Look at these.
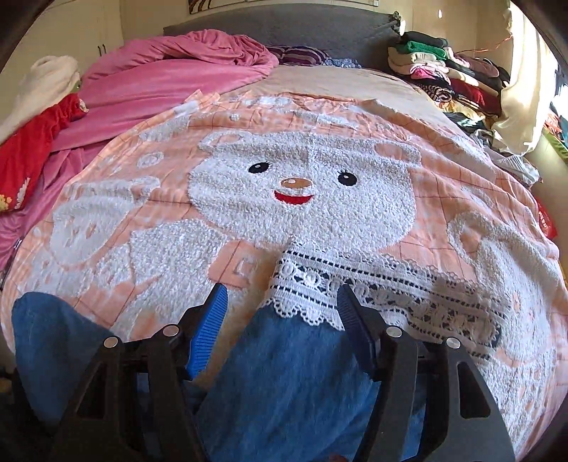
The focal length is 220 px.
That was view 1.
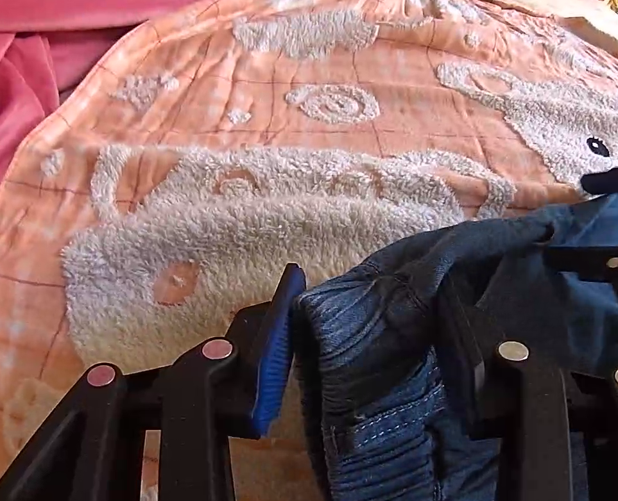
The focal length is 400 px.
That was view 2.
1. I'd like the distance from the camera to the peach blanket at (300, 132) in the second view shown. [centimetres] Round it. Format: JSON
{"estimate_cm": 27}
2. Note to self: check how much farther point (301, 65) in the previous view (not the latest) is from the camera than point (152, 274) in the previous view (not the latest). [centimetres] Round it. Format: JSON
{"estimate_cm": 98}
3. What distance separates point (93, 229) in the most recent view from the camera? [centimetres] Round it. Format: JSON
{"estimate_cm": 19}
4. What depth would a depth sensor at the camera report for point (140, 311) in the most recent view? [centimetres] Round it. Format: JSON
{"estimate_cm": 18}
